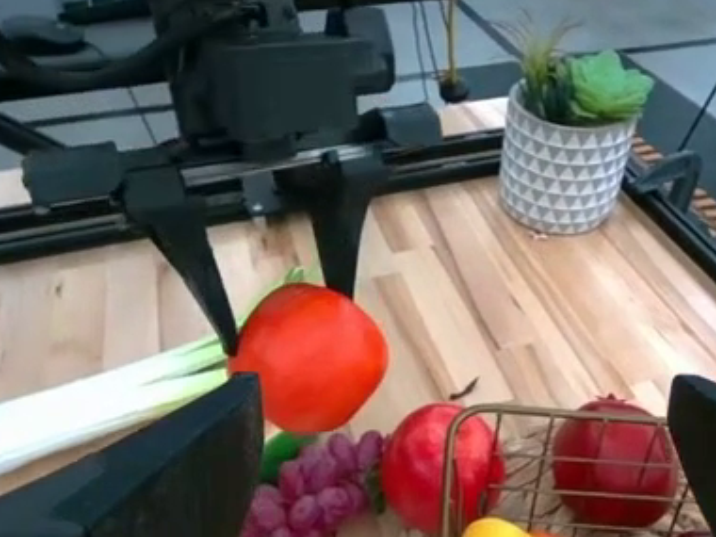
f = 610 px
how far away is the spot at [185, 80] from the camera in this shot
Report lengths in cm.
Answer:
Estimated at 26.2 cm.
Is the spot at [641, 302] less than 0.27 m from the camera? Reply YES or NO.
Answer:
NO
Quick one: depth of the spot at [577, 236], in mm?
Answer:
It's roughly 639 mm from the lens.
